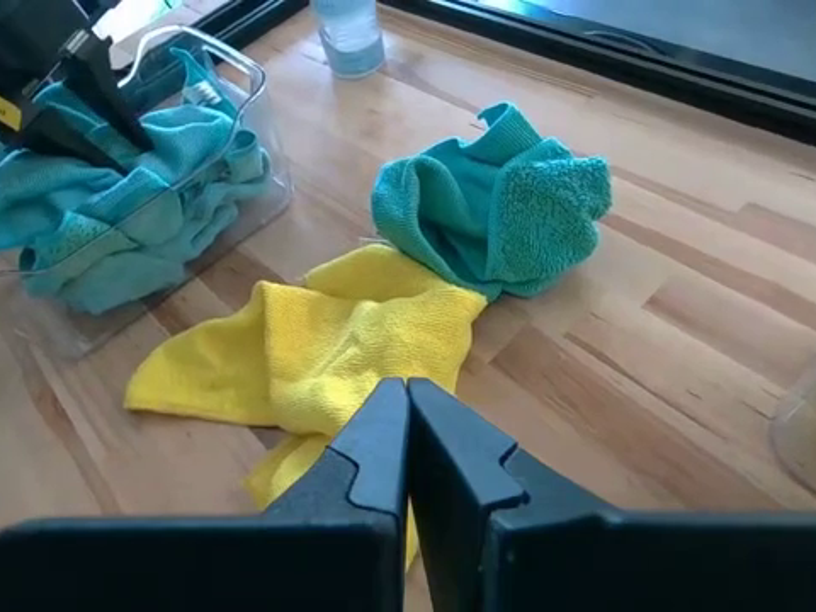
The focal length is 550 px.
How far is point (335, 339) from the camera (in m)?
0.350
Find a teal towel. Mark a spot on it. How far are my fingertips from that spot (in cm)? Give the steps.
Where the fingertips would meet: pixel (411, 401), depth ≈ 10.9 cm
Teal towel: pixel (490, 204), depth ≈ 33.4 cm
Forward = object depth − fingertip depth = 33.4 − 10.9 = 22.5 cm
Right of the fingertips ≈ 7.0 cm
Down from the fingertips ≈ -8.1 cm
Total distance = √(forward² + right² + down²) = √(22.5² + 7.0² + (-8.1)²) = 24.9 cm
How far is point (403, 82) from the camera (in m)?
0.528
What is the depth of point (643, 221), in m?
0.376
